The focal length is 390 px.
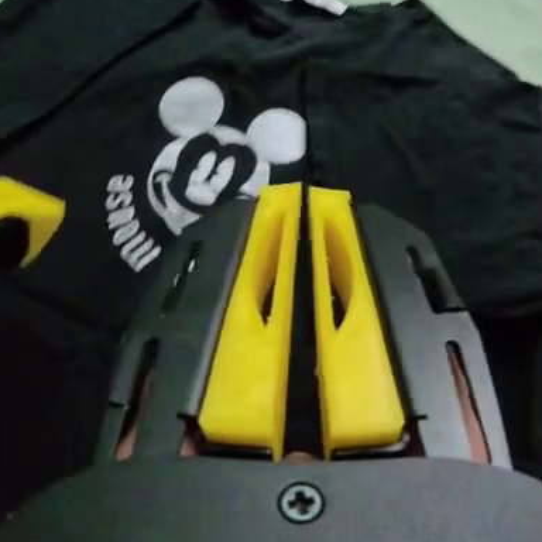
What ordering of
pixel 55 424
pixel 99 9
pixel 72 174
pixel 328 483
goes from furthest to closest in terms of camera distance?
pixel 99 9
pixel 72 174
pixel 55 424
pixel 328 483

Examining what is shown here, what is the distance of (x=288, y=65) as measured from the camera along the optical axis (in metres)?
0.278

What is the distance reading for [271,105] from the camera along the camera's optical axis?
0.891 feet

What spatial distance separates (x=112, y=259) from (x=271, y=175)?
0.113 m

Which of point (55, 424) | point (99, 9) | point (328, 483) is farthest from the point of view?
point (99, 9)

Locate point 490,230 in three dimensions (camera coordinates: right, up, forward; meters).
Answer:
(0.144, 0.023, 0.233)

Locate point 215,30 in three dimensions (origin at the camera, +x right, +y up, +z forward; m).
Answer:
(-0.052, 0.199, 0.289)

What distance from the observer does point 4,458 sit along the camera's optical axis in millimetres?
188

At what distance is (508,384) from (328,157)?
18.5 cm

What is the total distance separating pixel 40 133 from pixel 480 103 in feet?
1.144

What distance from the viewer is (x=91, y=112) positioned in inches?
10.28

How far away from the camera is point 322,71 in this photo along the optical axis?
0.915ft

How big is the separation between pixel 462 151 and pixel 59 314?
291mm

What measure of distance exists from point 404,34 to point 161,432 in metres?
0.358

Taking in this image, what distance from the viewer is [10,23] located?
0.898 feet

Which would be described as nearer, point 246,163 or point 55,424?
point 55,424

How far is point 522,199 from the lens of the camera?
0.241 meters

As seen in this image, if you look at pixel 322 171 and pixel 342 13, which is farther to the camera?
pixel 342 13

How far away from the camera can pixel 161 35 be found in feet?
0.937

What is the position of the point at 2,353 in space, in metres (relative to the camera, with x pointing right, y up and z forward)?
(-0.159, -0.054, 0.206)

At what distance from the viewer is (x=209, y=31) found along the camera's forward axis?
0.288 m

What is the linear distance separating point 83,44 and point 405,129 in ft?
0.901
